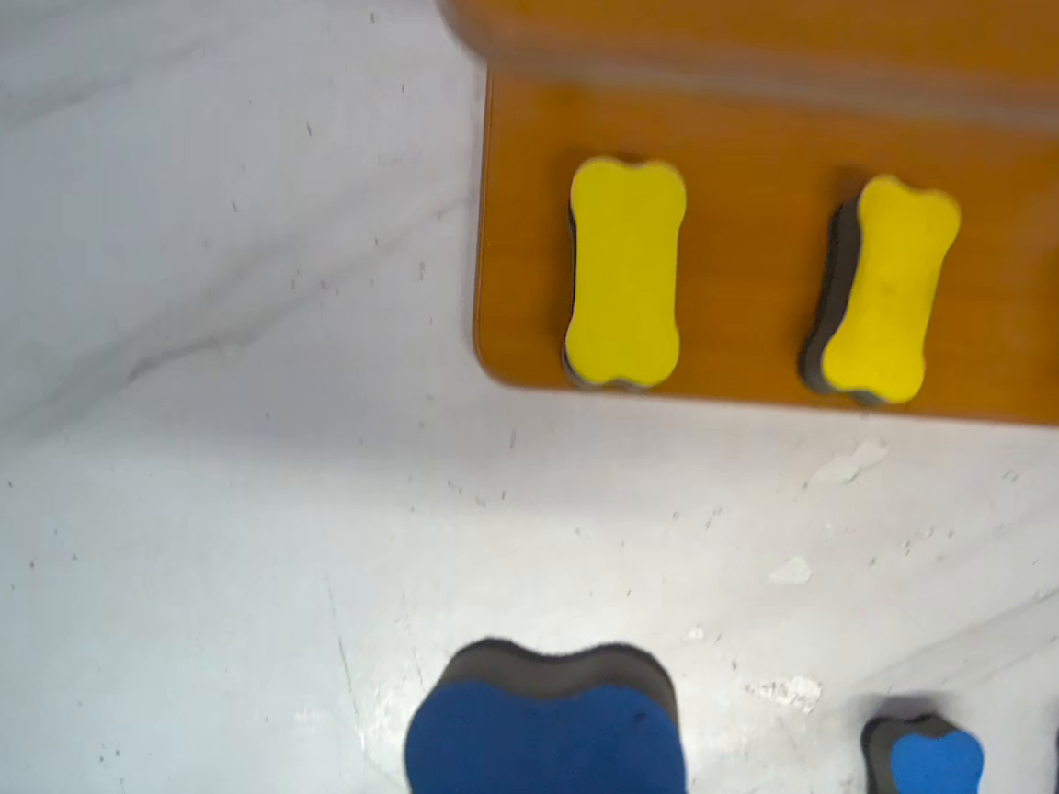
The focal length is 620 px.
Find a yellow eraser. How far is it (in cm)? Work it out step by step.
Pixel: (631, 198)
Endpoints: (575, 270), (676, 274)
Apparent size = √((676 - 575)² + (274 - 270)²) = 101 px
True size ≈ 3.5 cm
Depth = focal length · true size / apparent size = 620 · 3.5 / 101 = 21.5 cm
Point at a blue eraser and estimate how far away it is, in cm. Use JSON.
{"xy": [925, 758], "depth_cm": 23.7}
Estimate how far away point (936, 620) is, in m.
0.26
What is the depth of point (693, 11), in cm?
9.9
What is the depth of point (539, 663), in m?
0.10
